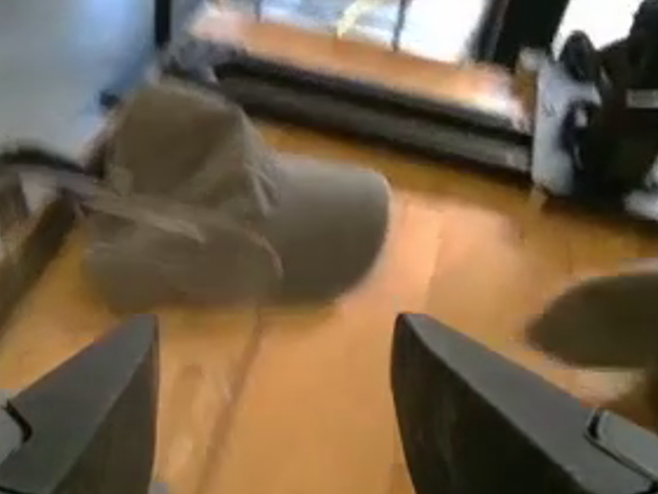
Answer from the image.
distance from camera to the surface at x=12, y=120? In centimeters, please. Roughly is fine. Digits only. 198
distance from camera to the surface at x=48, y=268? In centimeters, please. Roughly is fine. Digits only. 48
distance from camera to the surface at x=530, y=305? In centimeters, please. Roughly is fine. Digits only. 54
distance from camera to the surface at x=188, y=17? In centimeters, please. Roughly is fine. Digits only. 237
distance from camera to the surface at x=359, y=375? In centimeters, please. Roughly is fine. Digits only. 47
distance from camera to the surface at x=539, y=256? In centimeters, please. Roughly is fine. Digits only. 57
